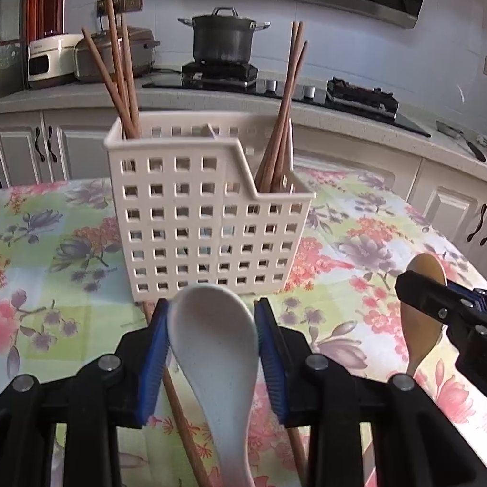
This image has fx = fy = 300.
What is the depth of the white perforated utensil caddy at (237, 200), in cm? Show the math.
Real size: about 14.3 cm
Opposite edges: (116, 208), (314, 195)
Apparent size = sqrt((314 - 116)^2 + (208 - 195)^2) = 198 px
Depth = focal length * real size / apparent size = 300 * 14.3 / 198 = 21.7 cm
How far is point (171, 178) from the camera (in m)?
0.186
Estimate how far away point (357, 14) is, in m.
0.817
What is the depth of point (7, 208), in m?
0.374
